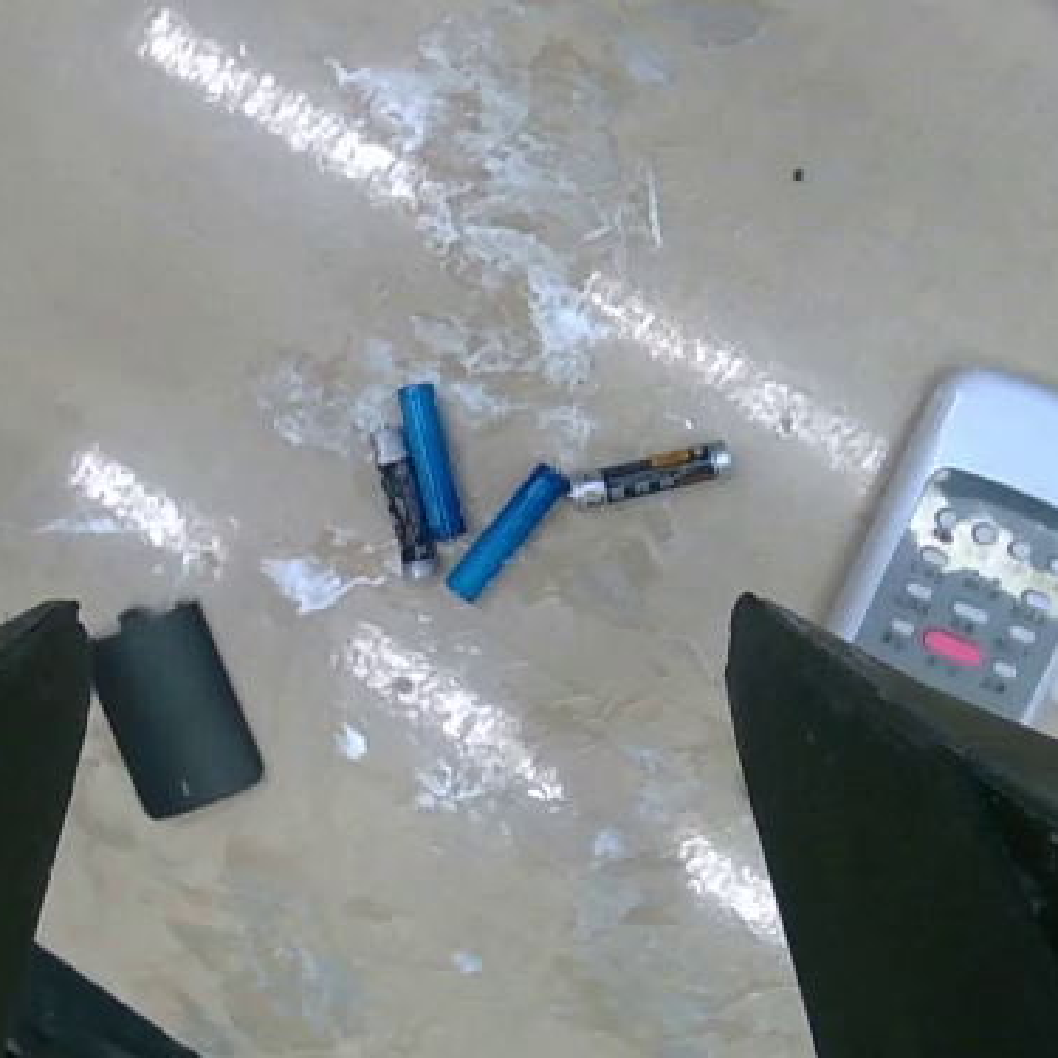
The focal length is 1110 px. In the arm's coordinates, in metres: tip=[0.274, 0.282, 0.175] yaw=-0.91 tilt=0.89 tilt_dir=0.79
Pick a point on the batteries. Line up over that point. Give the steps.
Batteries: pixel (500, 534)
Spot straight below the gripper: (497, 560)
Offset right in the picture ≈ 0.001 m
Offset up in the picture ≈ 0.007 m
Picture right, in the arm's axes = (cos(yaw), sin(yaw)) = (cos(-0.91), sin(-0.91)) = (0.614, -0.790)
Picture up, in the arm's axes = (-sin(yaw), cos(yaw)) = (0.790, 0.614)
Move = offset right * picture right + offset up * picture up = 0.001 * (0.614, -0.790) + 0.007 * (0.790, 0.614) = (0.006, 0.004) m
New position = tip + move = (0.274, 0.282) + (0.006, 0.004) = (0.280, 0.286) m
Distance to move = sqrt(0.006^2 + 0.004^2) = 0.007 m
Lined up already (within 0.02 m)? 0.007 < 0.02, so yes
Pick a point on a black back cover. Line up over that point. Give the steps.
Black back cover: pixel (176, 706)
Spot straight below the gripper: (497, 560)
Offset right in the picture ≈ -0.092 m
Offset up in the picture ≈ -0.044 m
Picture right, in the arm's axes = (cos(yaw), sin(yaw)) = (cos(-0.91), sin(-0.91)) = (0.614, -0.790)
Picture up, in the arm's axes = (-sin(yaw), cos(yaw)) = (0.790, 0.614)
Move = offset right * picture right + offset up * picture up = -0.092 * (0.614, -0.790) + (-0.044) * (0.790, 0.614) = (-0.091, 0.046) m
New position = tip + move = (0.274, 0.282) + (-0.091, 0.046) = (0.183, 0.328) m
Distance to move = sqrt((-0.091)^2 + 0.046^2) = 0.102 m
Lined up already (within 0.02 m)? 0.102 >= 0.02, so no
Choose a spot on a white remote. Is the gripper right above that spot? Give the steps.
White remote: pixel (977, 545)
Spot straight below the gripper: (497, 560)
Offset right in the picture ≈ 0.121 m
Offset up in the picture ≈ 0.005 m
Picture right, in the arm's axes = (cos(yaw), sin(yaw)) = (cos(-0.91), sin(-0.91)) = (0.614, -0.790)
Picture up, in the arm's axes = (-sin(yaw), cos(yaw)) = (0.790, 0.614)
Move = offset right * picture right + offset up * picture up = 0.121 * (0.614, -0.790) + 0.005 * (0.790, 0.614) = (0.078, -0.093) m
New position = tip + move = (0.274, 0.282) + (0.078, -0.093) = (0.352, 0.189) m
Distance to move = sqrt(0.078^2 + (-0.093)^2) = 0.121 m
Lined up (within 0.02 m)? 0.121 >= 0.02, so no
